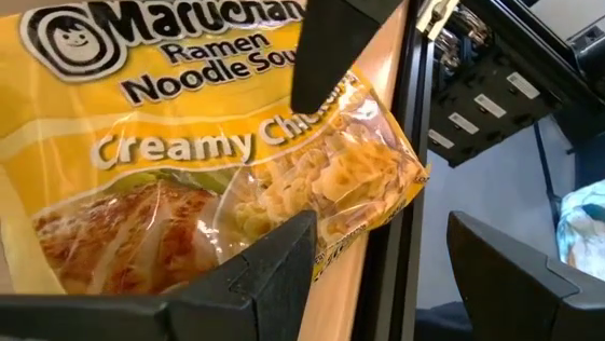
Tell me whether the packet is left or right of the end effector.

left

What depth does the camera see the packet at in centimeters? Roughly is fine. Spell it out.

eleven centimetres

